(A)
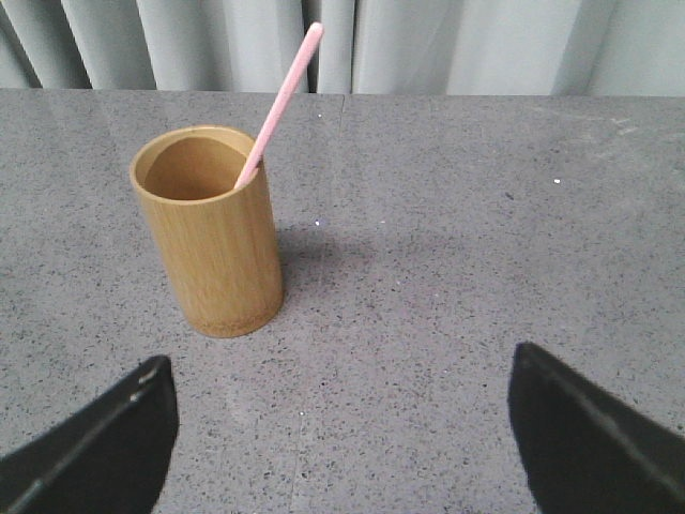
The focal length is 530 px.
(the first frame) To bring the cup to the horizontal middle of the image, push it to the right.
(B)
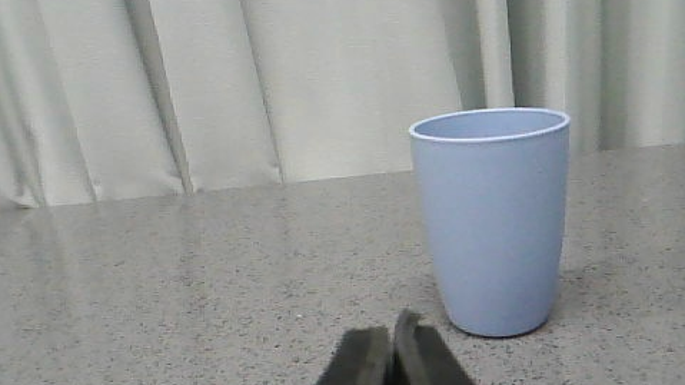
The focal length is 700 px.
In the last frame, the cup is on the right.
